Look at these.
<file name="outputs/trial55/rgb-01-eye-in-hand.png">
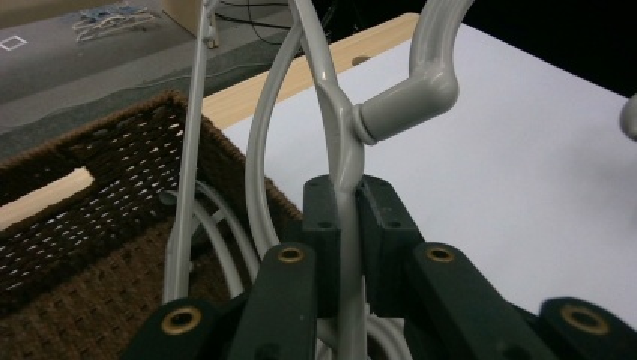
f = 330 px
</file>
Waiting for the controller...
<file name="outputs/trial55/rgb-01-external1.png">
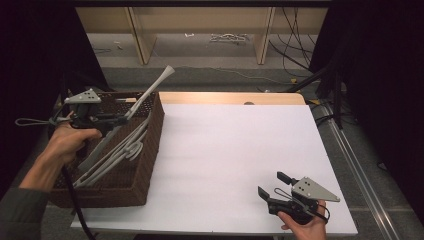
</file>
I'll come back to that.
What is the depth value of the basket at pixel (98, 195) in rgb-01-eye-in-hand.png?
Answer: 27.6 cm
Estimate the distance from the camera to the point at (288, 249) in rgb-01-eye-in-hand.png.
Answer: 7.3 cm
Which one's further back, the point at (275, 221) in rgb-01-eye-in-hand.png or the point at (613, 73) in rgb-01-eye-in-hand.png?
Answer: the point at (613, 73) in rgb-01-eye-in-hand.png
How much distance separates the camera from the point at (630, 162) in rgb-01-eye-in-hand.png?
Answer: 43.7 cm
